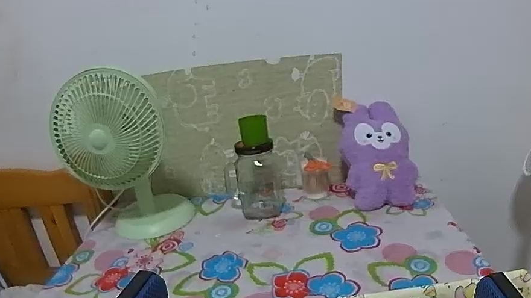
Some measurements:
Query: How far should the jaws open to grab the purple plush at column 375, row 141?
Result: 11.8 cm
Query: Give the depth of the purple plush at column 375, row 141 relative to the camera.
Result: 69.4 cm
